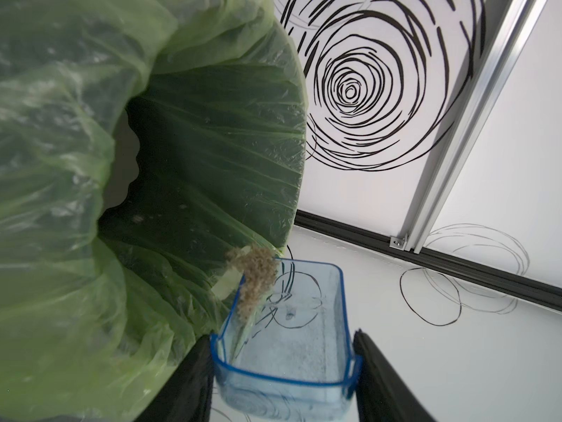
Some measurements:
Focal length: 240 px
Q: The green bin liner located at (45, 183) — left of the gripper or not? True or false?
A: true
